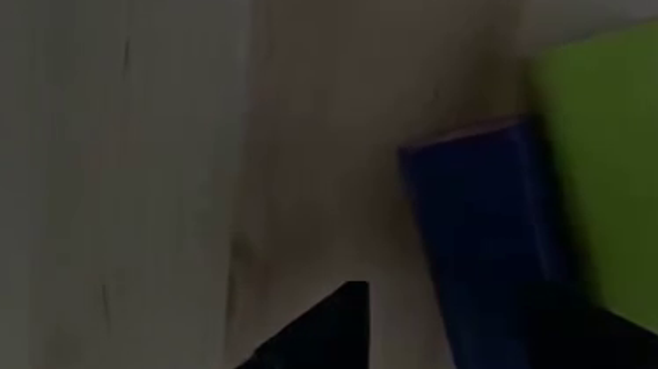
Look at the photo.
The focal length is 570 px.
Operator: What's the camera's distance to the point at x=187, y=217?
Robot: Its depth is about 120 millimeters.
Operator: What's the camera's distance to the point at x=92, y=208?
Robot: Its depth is about 124 millimeters.
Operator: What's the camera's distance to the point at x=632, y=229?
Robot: Its depth is about 90 millimeters.
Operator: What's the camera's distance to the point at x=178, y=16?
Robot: Its depth is about 111 millimeters.
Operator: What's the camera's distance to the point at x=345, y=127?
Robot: Its depth is about 109 millimeters.
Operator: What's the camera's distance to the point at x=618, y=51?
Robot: Its depth is about 84 millimeters.
